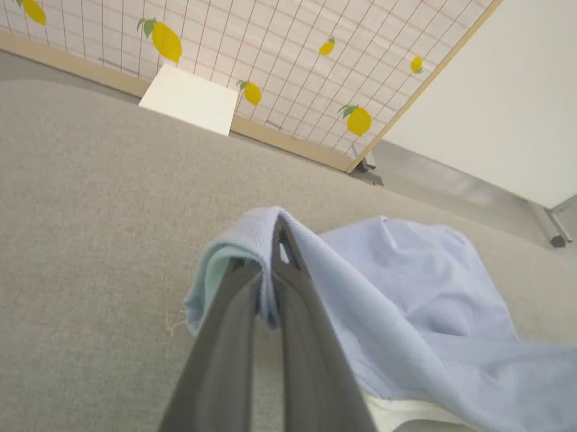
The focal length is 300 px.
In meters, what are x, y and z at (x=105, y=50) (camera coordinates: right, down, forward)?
(-0.497, -0.454, 0.719)

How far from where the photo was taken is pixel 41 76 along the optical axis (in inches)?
28.32

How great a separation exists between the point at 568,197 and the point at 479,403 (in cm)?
174.6

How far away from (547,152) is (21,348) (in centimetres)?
169.7

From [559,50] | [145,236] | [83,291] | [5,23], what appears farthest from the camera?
[559,50]

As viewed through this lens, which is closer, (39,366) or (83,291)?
(39,366)

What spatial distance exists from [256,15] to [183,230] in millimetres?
638

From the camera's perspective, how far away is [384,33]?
0.717 metres

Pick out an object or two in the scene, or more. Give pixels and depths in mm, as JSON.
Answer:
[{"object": "lemon-patterned screen", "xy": [232, 47], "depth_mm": 729}]

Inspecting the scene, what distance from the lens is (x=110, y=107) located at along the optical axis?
13.11 inches

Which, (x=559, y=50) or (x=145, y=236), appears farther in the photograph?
(x=559, y=50)

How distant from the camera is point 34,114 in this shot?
28.1 cm

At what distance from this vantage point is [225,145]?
0.383 m

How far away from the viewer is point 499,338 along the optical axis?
34.7cm

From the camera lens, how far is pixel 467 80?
101.3 cm

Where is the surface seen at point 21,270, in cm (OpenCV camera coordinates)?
(-20.2, 4.2, 19.8)

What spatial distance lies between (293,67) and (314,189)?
523 millimetres

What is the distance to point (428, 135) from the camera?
3.925 ft
